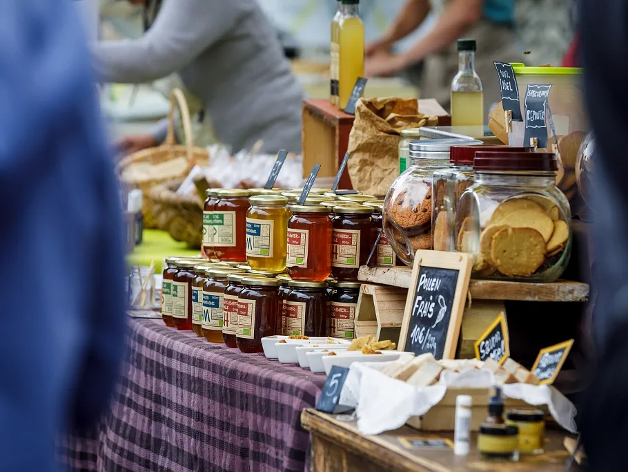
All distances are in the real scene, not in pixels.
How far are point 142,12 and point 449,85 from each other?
250 centimetres

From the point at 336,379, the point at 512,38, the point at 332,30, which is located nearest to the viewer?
the point at 336,379

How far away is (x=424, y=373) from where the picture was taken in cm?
311

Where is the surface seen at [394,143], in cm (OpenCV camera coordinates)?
(22, -26, 476)

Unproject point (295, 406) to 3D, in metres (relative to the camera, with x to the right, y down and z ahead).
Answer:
(-0.04, 0.35, 3.49)

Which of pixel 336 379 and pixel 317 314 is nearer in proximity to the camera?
pixel 336 379

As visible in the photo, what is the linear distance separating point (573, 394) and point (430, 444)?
21.1 inches

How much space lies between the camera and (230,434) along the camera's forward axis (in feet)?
12.9

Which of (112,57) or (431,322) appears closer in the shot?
(431,322)

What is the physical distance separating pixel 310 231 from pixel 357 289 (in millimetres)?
190

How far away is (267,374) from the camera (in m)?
3.71

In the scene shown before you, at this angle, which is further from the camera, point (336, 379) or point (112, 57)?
point (112, 57)

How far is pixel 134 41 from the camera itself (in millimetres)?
8084

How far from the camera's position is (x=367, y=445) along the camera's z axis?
293cm

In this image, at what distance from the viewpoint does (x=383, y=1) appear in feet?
40.2

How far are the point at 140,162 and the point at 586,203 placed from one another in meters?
4.28

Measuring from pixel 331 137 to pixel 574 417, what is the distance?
8.51ft

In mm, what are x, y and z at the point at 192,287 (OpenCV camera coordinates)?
(-325, 138, 4540)

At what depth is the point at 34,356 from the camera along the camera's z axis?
1572 millimetres

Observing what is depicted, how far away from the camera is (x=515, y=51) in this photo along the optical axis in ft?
35.7

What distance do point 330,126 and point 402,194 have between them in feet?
5.19

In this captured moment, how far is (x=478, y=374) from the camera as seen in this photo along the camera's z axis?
3054 millimetres

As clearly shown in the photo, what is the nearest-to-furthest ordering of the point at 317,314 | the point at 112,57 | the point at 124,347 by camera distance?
the point at 124,347 < the point at 317,314 < the point at 112,57
